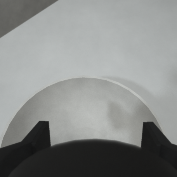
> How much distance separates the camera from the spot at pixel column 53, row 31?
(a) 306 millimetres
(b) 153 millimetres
a
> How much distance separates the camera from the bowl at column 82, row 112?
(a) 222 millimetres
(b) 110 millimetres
a
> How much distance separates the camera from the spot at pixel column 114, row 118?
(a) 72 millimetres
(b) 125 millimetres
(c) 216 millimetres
c
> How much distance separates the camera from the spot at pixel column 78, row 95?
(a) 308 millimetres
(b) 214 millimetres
b
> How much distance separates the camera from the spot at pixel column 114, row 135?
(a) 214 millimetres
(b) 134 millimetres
a
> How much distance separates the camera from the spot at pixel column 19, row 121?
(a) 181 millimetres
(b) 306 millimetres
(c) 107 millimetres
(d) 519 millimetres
a
